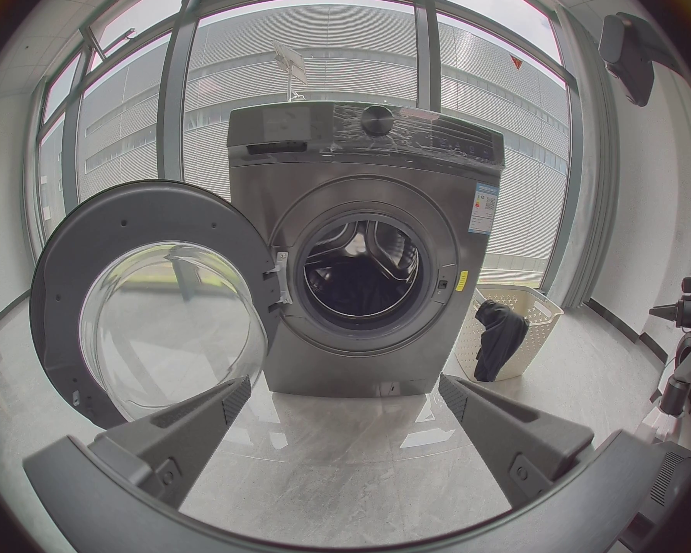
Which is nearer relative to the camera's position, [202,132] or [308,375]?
[308,375]

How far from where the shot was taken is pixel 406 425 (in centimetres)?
55.1

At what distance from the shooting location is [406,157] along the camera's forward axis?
337 millimetres

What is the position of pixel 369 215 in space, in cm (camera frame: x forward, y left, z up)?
(39.1, -4.8, 12.3)

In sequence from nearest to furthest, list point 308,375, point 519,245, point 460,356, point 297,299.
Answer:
point 297,299
point 308,375
point 460,356
point 519,245

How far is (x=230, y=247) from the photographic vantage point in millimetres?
299

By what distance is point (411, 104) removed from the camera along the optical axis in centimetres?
88.6

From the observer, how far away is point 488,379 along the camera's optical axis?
0.534m

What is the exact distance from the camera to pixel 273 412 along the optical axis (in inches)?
22.42

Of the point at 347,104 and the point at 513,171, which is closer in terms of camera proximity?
the point at 347,104

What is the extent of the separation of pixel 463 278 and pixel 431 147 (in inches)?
12.01

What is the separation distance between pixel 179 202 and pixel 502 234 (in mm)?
1725

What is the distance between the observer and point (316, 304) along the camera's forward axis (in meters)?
0.528

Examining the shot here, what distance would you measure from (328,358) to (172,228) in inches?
19.05

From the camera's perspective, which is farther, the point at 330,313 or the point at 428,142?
the point at 330,313

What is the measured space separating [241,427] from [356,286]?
1.958ft

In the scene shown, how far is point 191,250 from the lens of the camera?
9.58 inches

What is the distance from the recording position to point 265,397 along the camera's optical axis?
2.027 feet

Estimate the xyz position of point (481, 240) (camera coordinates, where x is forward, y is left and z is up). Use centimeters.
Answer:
(41.1, -31.6, 8.3)

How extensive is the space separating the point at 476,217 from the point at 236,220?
0.477 metres

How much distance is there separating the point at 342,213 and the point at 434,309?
33.3cm

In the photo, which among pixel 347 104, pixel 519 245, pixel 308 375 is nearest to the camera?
pixel 347 104

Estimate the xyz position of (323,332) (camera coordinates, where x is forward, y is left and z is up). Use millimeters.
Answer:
(515, 58, -146)
